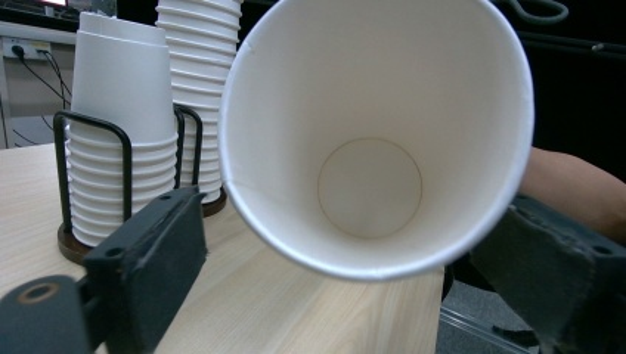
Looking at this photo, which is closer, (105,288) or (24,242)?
(105,288)

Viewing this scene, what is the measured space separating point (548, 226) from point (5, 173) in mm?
523

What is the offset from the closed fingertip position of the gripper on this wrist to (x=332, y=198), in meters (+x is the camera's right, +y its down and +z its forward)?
(-0.001, 0.001, 0.020)

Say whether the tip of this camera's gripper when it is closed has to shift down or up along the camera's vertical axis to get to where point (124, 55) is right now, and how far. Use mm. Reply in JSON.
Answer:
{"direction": "up", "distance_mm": 98}

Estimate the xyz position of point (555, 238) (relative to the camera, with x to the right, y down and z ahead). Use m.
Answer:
(0.050, 0.013, 0.065)

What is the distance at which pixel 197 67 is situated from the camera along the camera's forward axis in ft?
1.03

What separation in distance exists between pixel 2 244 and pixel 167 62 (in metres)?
0.21

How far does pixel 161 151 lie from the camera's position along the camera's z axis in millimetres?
274

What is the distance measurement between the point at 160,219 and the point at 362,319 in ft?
0.81

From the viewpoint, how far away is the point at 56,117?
244 millimetres

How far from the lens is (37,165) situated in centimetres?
41.3

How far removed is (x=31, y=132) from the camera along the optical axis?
1336 mm

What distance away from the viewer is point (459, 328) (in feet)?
3.17

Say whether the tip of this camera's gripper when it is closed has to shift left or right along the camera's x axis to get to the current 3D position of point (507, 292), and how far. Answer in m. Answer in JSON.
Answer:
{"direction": "right", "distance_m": 0.038}

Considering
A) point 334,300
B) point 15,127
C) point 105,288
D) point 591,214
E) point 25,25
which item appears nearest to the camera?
point 105,288

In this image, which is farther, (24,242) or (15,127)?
(15,127)

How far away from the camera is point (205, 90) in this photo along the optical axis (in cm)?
32.6

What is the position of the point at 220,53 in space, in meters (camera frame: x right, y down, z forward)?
(-0.094, -0.126, 0.327)

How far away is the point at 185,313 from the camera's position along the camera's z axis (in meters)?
0.25

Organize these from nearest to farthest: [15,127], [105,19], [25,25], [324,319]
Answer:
[105,19] < [324,319] < [25,25] < [15,127]

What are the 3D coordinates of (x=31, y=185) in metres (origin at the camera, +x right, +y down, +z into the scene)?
(-0.326, 0.009, 0.368)

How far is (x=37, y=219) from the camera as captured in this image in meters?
0.32

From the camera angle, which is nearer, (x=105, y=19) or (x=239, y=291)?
(x=105, y=19)

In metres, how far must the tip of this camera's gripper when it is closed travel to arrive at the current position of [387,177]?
0.02

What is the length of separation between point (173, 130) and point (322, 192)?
207 mm

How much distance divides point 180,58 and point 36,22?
1.21m

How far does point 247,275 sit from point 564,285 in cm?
27.4
